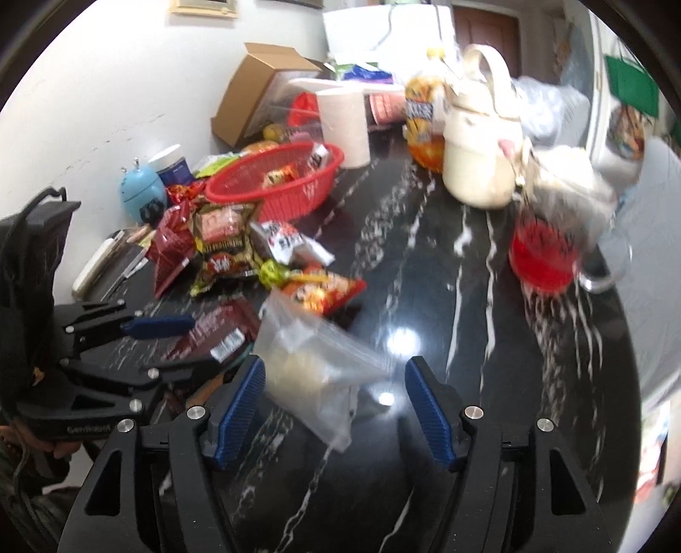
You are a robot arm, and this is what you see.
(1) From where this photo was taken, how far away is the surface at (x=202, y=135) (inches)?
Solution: 19.7
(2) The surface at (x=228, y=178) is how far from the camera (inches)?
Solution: 13.0
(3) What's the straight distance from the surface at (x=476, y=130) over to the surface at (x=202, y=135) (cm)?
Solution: 59.6
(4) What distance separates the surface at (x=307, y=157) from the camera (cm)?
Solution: 35.0
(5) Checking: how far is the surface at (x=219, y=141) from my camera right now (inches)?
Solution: 21.9
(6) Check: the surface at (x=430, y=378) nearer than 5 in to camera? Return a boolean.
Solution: true
